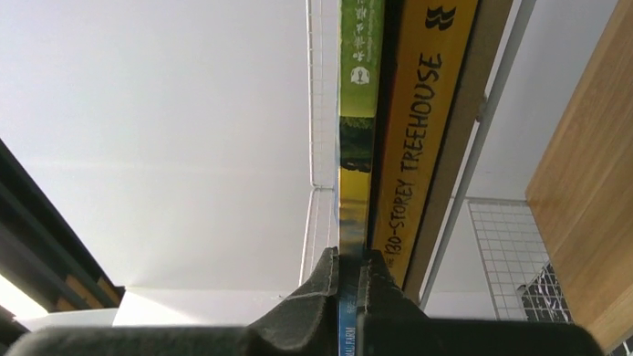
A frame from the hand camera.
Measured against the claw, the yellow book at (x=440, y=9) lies right.
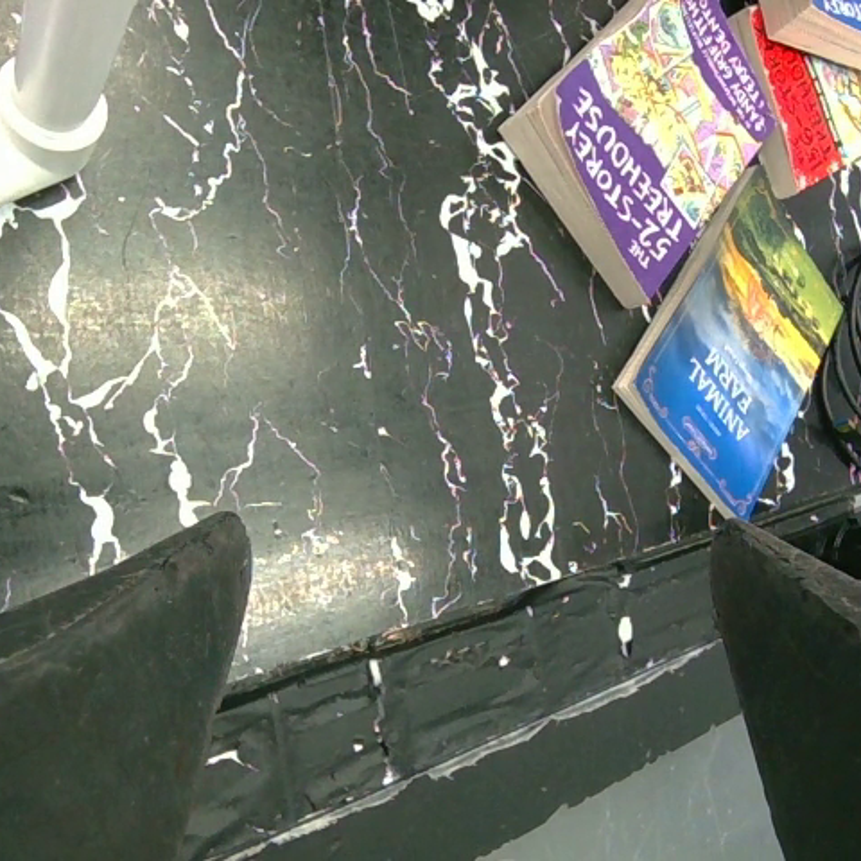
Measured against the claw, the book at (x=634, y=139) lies right.
